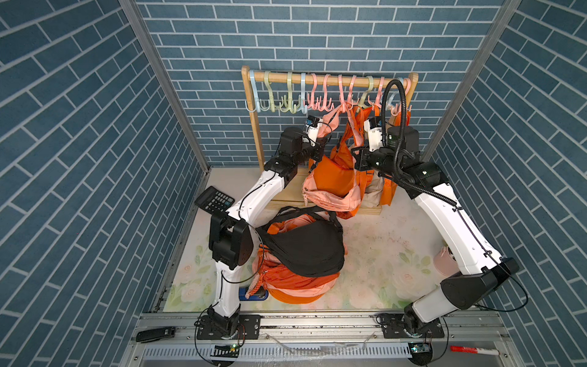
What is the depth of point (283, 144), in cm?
64.8
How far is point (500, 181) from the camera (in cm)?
76.2
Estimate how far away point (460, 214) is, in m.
0.455
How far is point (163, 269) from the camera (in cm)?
90.9
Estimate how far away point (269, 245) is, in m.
0.778
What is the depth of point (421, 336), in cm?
73.2
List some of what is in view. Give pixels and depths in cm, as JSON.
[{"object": "aluminium base rail", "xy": [479, 339], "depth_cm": 74.6}]
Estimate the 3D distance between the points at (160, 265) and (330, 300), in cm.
67.2
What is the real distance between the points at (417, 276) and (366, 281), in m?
0.203
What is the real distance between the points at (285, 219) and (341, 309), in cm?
39.6
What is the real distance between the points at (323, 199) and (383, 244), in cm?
34.3
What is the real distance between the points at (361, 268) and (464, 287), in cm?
47.6
